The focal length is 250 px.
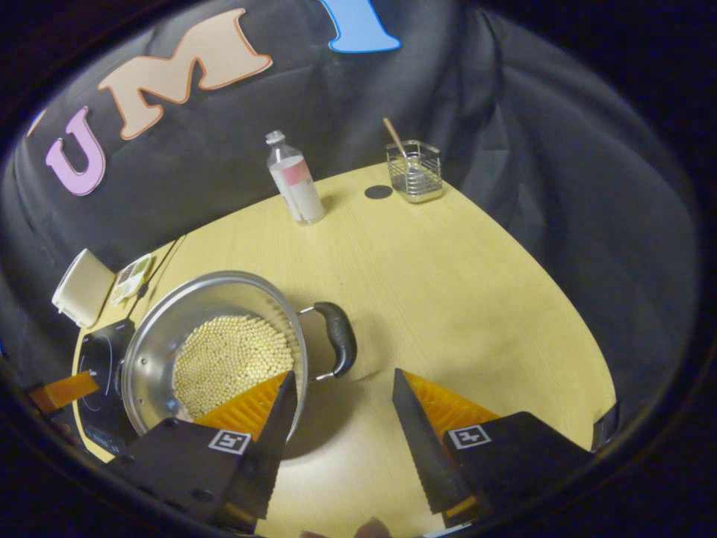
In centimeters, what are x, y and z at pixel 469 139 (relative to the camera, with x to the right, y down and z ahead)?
(32.0, -41.4, 52.9)

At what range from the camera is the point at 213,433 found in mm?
57

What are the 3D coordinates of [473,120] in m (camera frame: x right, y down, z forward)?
(0.322, -0.458, 0.477)

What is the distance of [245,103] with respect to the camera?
33.2cm

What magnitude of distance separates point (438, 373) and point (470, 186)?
67.0 cm

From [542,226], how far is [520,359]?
68.9 cm

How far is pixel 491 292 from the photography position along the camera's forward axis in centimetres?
25.7

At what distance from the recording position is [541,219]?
616 mm

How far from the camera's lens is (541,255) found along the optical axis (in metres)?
0.704

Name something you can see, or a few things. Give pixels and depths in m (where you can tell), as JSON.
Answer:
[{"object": "pale wooden table", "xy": [460, 300], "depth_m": 0.261}, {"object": "black cloth wall", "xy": [533, 149]}]

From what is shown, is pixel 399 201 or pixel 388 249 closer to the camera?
pixel 388 249

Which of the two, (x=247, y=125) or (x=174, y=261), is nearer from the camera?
(x=247, y=125)

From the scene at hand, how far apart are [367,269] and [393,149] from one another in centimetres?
26.7

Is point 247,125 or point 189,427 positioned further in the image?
point 247,125

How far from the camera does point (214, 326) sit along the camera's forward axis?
0.953 ft

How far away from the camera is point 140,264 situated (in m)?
0.450

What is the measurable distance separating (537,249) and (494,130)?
0.496 m

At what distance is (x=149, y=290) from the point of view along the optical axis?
0.397m
